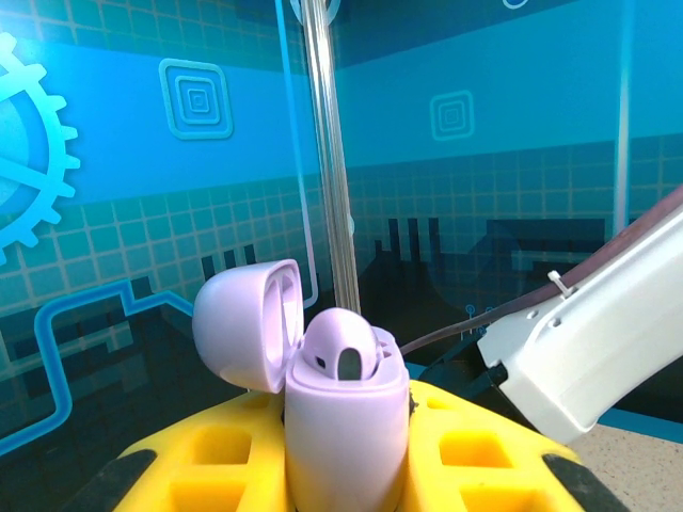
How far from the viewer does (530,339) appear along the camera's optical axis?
21.2 cm

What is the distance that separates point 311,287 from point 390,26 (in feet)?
1.661

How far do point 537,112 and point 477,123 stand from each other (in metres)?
0.092

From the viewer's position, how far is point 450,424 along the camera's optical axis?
6.9 cm

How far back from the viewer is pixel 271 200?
75.8cm

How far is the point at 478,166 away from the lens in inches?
27.17

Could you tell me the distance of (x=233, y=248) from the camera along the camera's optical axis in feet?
2.288

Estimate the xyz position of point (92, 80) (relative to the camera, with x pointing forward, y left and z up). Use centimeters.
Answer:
(52.0, 31.5, 22.1)

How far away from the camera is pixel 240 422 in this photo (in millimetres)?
69

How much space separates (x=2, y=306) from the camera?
1.501ft

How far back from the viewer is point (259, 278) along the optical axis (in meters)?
0.069

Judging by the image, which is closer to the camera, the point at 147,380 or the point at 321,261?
the point at 147,380

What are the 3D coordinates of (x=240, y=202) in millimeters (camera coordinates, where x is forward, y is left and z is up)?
(705, 171, 90)

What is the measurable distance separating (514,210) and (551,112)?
155 millimetres

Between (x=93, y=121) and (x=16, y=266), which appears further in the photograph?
(x=93, y=121)

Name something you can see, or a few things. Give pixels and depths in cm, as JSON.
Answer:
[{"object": "case", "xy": [346, 432], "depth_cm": 5.8}]

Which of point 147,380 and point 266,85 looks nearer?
point 147,380

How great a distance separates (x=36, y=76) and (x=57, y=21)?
0.073 metres
